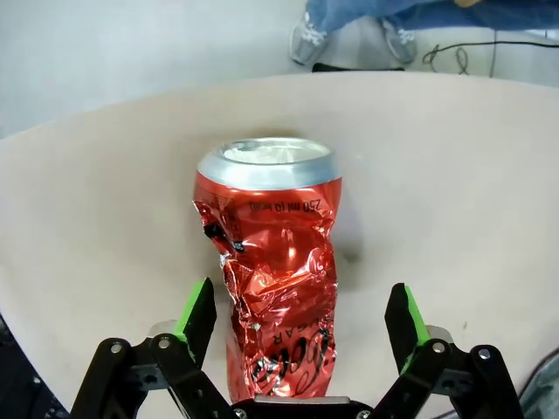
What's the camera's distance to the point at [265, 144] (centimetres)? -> 11.0 centimetres
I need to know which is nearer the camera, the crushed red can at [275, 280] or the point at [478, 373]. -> the point at [478, 373]
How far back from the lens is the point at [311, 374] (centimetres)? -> 12.8 centimetres
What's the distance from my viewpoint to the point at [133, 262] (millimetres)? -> 151 millimetres
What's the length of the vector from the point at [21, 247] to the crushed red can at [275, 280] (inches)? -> 5.9 inches
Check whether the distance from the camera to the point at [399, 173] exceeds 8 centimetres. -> yep
